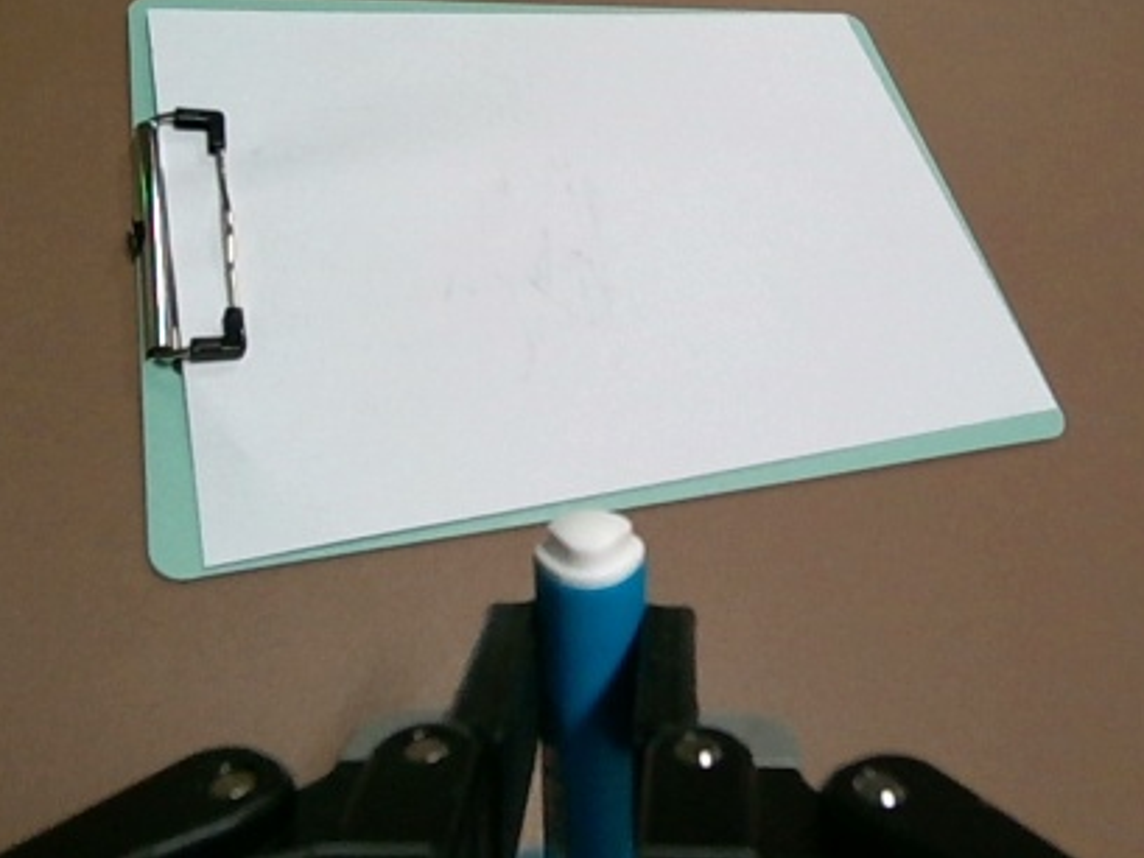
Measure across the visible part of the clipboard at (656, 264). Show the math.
Physical size ≈ 30.7 cm
Edge pixels: (142, 289), (977, 249)
Size in pixels = √((977 - 142)² + (289 - 249)²) = 836 px
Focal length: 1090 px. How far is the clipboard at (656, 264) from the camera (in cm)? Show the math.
Depth = focal length × physical size / size in pixels = 1090 × 30.7 / 836 = 40.0 cm
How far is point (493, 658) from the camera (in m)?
0.142
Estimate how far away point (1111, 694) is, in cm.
34.3
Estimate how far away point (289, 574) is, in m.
0.291
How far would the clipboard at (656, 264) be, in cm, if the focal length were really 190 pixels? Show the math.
Depth = focal length × physical size / size in pixels = 190 × 30.7 / 836 = 7.0 cm
